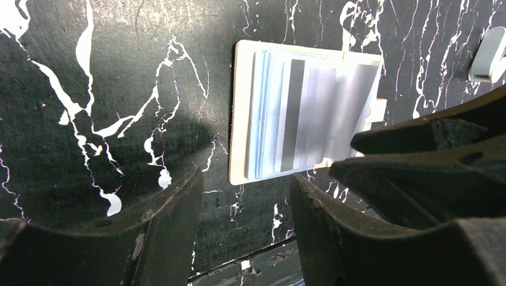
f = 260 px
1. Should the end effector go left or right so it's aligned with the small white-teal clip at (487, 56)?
right
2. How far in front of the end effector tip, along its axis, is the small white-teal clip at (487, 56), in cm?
22.8 centimeters
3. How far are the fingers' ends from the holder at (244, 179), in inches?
1.9 inches
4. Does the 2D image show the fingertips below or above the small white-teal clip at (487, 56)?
below
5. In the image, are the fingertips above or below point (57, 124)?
below
